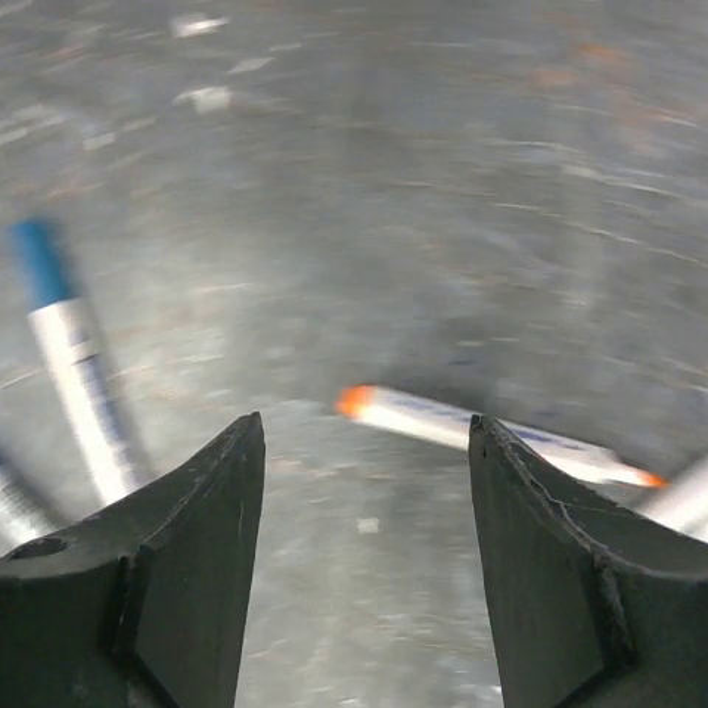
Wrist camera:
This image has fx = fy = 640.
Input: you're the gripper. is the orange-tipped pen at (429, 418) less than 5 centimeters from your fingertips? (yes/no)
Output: no
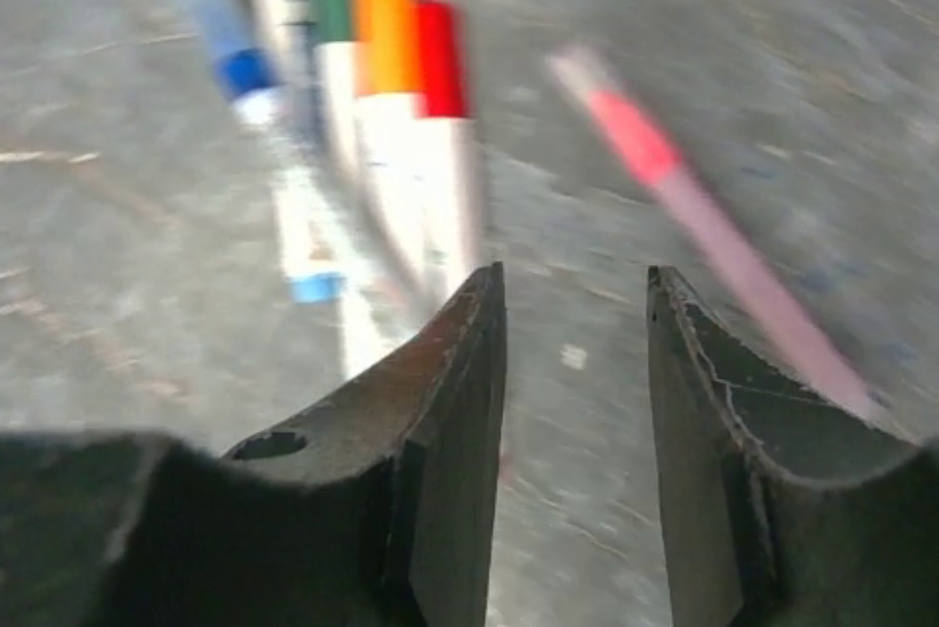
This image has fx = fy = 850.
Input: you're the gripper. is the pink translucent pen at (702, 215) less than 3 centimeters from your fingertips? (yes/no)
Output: no
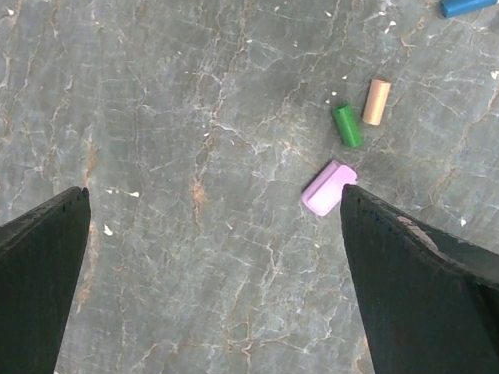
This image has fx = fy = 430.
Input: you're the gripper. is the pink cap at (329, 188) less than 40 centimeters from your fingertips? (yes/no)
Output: yes
